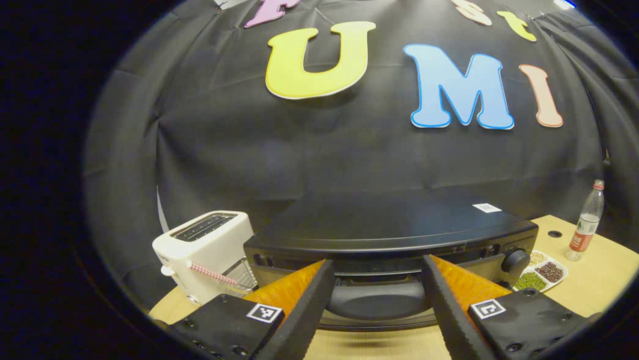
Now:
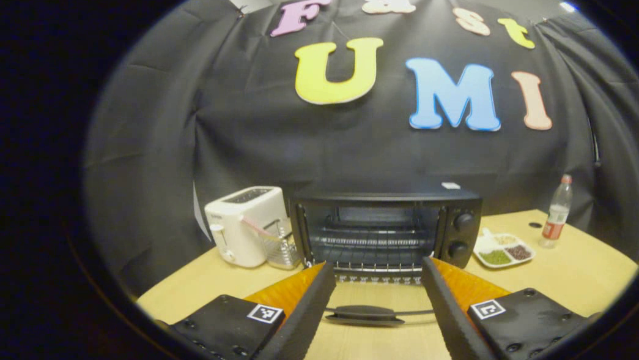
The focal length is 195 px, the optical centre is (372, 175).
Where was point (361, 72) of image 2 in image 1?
[349, 59]
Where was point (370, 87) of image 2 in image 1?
[360, 77]
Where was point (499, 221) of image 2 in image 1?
hidden
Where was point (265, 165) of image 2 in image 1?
[233, 179]
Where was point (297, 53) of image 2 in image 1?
[271, 41]
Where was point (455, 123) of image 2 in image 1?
[465, 120]
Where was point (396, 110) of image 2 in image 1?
[393, 106]
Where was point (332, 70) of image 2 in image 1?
[312, 58]
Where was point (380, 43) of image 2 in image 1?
[371, 26]
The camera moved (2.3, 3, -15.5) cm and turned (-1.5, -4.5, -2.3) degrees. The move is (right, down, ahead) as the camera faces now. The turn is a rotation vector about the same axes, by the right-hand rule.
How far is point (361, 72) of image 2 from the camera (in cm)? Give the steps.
Same point in image 1: (349, 59)
Lens distortion: too large to triangulate
Depth by eye ≈ 61.7 cm
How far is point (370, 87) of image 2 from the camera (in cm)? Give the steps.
Same point in image 1: (360, 77)
Lens distortion: too large to triangulate
Depth by eye ≈ 62.4 cm
